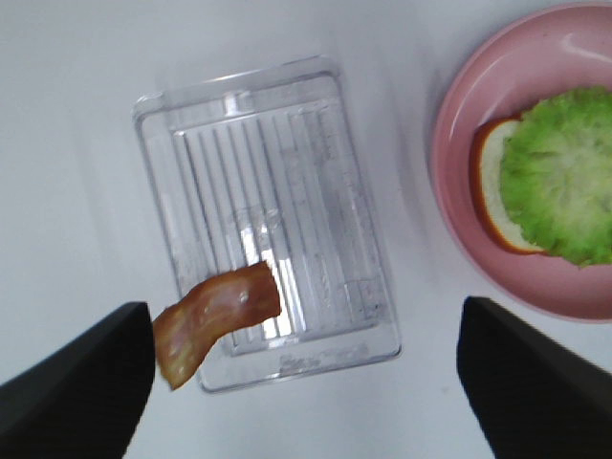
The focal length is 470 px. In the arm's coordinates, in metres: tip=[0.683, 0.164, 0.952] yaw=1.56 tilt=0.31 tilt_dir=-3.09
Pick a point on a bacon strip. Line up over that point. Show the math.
Bacon strip: pixel (239, 298)
Going straight down, the gripper lands at: (303, 236)
Gap right in the picture ≈ -0.046 m
Gap up in the picture ≈ -0.045 m
Picture right, in the arm's axes = (cos(yaw), sin(yaw)) = (cos(1.56), sin(1.56)) = (0.011, 1.000)
Picture up, in the arm's axes = (-sin(yaw), cos(yaw)) = (-1.000, 0.011)
Move = gap right × picture right + gap up × picture up = -0.046 × (0.011, 1.000) + (-0.045) × (-1.000, 0.011) = (0.044, -0.046) m
Target = tip + move = (0.683, 0.164) + (0.044, -0.046) = (0.727, 0.118) m
Length of the move = √(0.044² + (-0.046)²) = 0.064 m
Lined up to begin with (within 0.02 m)? 0.064 ≥ 0.02, so no
